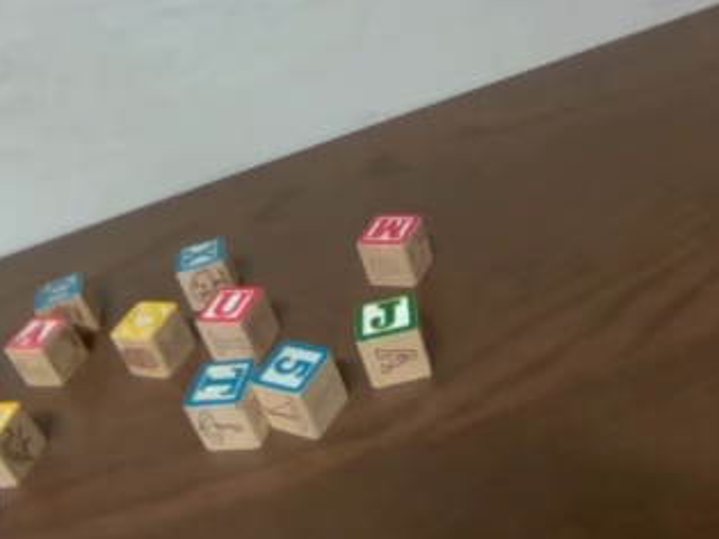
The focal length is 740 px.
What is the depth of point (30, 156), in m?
0.58
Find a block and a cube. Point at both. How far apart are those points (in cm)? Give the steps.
Block: pixel (300, 387), depth ≈ 32.7 cm
Cube: pixel (222, 407), depth ≈ 33.5 cm
Difference in the image plane ≈ 3.7 cm
Depth difference = 33.5 - 32.7 = 0.8 cm
Distance = √(difference in the image plane² + depth difference²) = √(3.7² + 0.8²) = 3.8 cm
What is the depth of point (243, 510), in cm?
31.8
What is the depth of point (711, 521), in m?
0.25
